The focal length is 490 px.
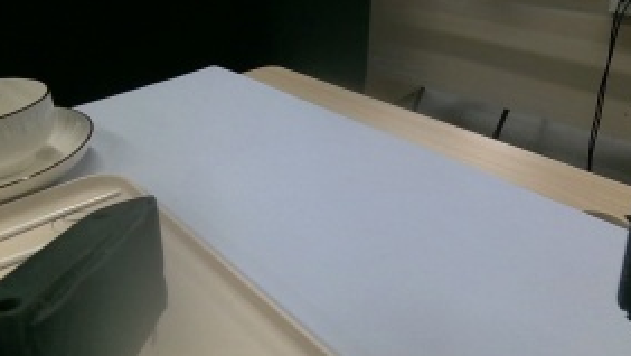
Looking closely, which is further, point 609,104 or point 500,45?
point 500,45

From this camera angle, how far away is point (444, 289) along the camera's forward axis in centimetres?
30.7

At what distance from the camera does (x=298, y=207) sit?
39.6 centimetres

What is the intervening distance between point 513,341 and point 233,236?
206mm

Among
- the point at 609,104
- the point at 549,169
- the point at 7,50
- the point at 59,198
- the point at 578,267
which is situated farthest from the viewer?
the point at 609,104

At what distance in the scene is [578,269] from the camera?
31.3 centimetres

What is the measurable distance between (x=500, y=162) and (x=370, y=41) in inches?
58.23

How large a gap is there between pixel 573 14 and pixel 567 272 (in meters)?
1.24

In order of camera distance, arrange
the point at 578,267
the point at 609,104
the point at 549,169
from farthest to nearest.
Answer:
the point at 609,104
the point at 549,169
the point at 578,267

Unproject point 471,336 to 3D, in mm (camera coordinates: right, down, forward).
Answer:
(90, 91, 273)

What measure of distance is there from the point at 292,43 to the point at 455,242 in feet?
3.06

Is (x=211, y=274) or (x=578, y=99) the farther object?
(x=578, y=99)

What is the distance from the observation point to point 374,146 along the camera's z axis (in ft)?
1.58

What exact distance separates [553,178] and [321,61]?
36.05 inches

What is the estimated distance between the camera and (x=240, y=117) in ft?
1.84

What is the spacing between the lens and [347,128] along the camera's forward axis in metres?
0.52

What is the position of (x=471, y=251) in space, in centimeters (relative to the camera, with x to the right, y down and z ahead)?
(11.0, 5.2, 33.7)

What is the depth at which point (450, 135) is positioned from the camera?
541mm

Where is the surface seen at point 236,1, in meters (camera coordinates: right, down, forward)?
(-0.163, -0.368, 1.025)

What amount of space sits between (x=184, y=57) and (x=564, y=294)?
857mm

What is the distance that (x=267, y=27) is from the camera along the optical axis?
1108 millimetres

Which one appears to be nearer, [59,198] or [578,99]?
[59,198]

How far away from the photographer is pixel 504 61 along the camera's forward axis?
1.51 m
